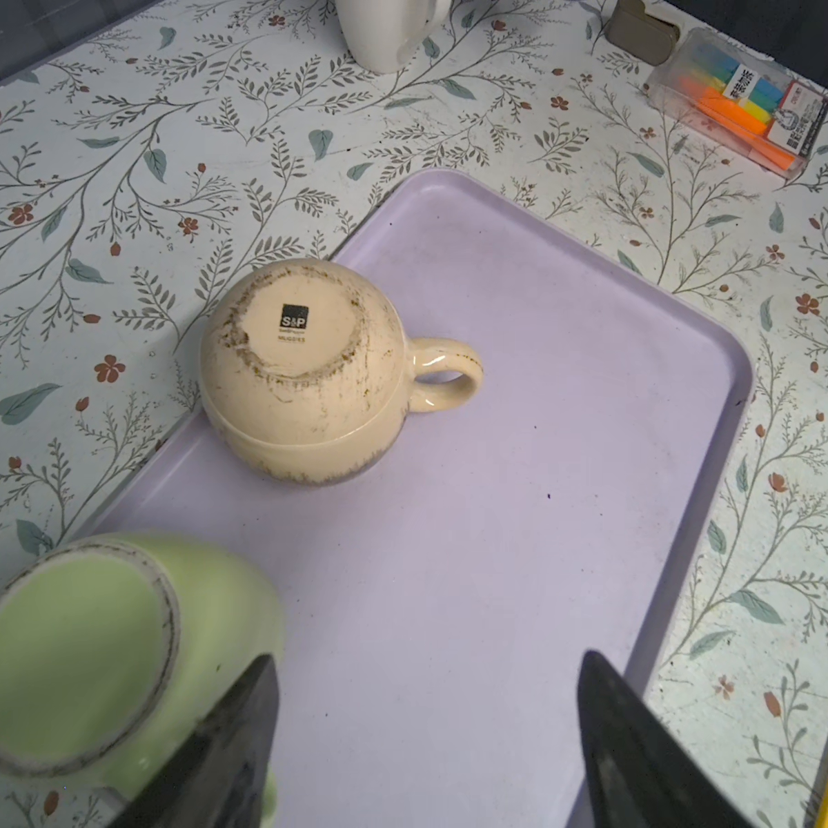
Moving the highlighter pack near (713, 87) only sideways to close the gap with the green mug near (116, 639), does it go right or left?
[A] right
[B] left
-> [B]
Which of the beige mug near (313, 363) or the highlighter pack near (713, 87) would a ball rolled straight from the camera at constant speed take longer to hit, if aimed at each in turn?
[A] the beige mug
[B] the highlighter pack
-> [B]
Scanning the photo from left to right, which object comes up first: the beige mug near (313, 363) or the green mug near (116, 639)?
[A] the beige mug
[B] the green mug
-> [B]
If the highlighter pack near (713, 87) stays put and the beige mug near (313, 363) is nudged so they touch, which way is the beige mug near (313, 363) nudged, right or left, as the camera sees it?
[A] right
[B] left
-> [A]
